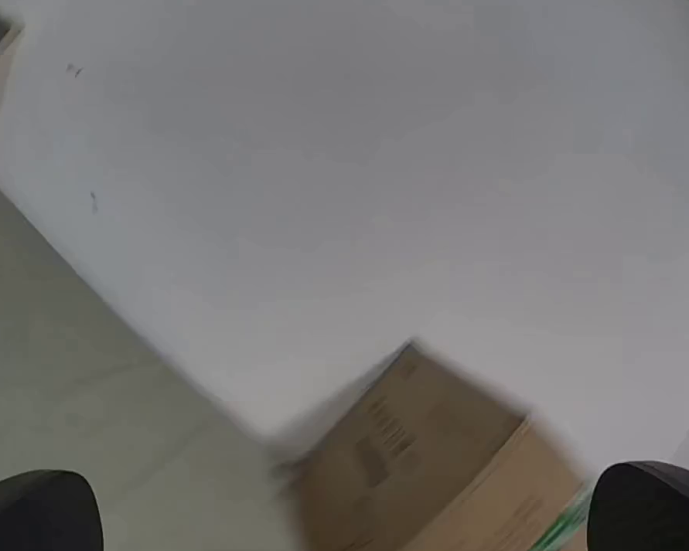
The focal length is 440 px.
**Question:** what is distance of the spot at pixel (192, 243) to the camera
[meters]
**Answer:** Roughly 1.11 m from the viewpoint.

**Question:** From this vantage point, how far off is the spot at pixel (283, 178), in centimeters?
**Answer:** About 115 cm.

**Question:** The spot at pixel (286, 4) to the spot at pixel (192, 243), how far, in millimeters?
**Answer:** 741 mm

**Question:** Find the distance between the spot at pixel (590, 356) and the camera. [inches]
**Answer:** Around 53 in.

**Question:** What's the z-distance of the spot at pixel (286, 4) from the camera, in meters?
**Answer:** I'd estimate 1.11 m.

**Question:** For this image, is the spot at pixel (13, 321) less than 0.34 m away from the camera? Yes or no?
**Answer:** No

